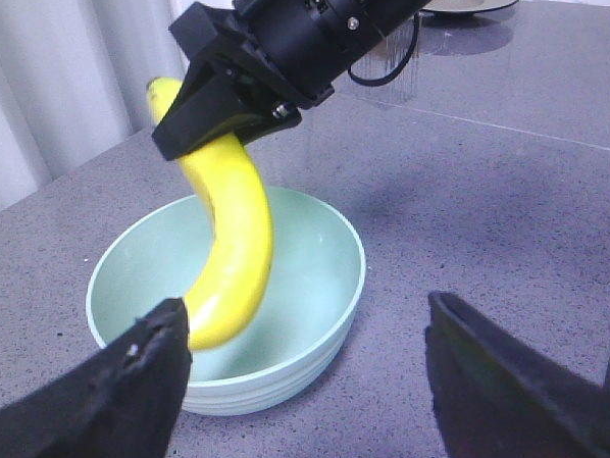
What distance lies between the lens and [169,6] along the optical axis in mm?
700

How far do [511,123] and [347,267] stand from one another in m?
0.404

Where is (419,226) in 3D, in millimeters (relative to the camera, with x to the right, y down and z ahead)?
(118, -2, 516)

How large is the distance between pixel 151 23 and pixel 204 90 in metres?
0.501

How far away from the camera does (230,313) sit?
261 mm

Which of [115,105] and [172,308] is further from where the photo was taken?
[115,105]

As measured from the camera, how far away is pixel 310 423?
1.182 ft

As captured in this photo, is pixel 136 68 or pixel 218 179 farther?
pixel 136 68

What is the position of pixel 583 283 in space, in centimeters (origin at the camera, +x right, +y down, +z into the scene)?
(24.5, 4.7, 44.8)

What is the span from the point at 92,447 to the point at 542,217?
0.526 meters

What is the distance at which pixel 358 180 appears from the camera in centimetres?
58.4

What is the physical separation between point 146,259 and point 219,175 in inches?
6.16

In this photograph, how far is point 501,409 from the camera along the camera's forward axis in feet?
0.264

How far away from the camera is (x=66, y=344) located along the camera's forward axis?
16.80 inches

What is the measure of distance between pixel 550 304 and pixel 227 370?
27.3 cm

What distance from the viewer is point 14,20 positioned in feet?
1.787

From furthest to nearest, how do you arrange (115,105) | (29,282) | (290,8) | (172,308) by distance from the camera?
(115,105) → (29,282) → (290,8) → (172,308)

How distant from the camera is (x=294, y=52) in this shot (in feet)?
0.835

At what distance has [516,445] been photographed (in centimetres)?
7.5

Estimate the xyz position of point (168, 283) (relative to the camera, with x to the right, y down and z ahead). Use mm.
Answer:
(-112, 44, 417)

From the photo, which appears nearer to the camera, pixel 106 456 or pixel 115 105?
pixel 106 456

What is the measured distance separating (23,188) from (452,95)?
59.0 centimetres

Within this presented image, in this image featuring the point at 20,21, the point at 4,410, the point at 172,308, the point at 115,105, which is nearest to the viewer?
the point at 4,410
